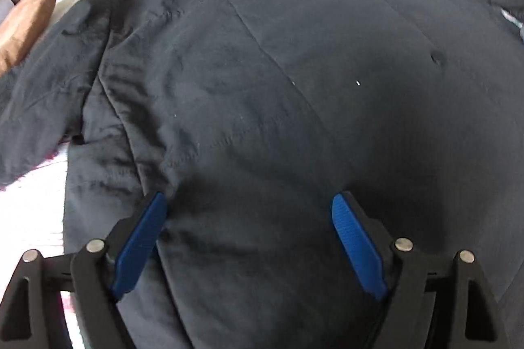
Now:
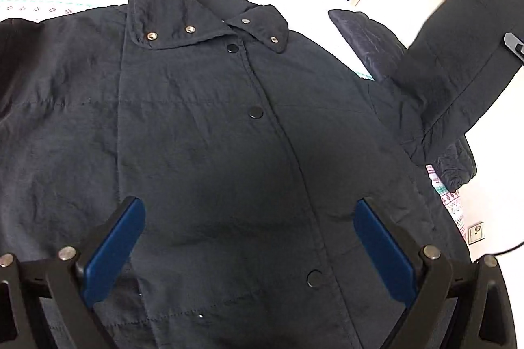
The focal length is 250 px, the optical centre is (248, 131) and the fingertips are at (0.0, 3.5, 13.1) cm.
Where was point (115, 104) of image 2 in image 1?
out of view
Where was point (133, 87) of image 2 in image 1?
out of view
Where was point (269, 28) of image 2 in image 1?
out of view
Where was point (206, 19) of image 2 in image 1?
out of view
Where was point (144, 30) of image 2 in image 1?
out of view
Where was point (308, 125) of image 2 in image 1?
out of view
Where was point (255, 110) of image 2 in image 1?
out of view
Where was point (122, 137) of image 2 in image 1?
[238, 5]
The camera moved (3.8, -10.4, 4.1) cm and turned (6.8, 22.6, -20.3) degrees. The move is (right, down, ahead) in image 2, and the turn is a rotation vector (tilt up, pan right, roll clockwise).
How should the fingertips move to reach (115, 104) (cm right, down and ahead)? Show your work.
Match in image 1: out of view, so can't triangulate
Depth by eye ≈ 18.1 cm
Right of the camera ≈ -10.8 cm
Down from the camera ≈ -2.2 cm
Offset = (right, down, depth) - fingertips = (-10.8, -2.2, 18.1) - (0.0, 3.5, 13.1) = (-10.8, -5.7, 5.0) cm
Between the fingers? no
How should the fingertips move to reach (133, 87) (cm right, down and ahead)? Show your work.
Match in image 1: out of view, so can't triangulate
Depth by eye ≈ 20.0 cm
Right of the camera ≈ -10.1 cm
Down from the camera ≈ -3.9 cm
Offset = (right, down, depth) - fingertips = (-10.1, -3.9, 20.0) - (0.0, 3.5, 13.1) = (-10.1, -7.4, 6.9) cm
Between the fingers? no
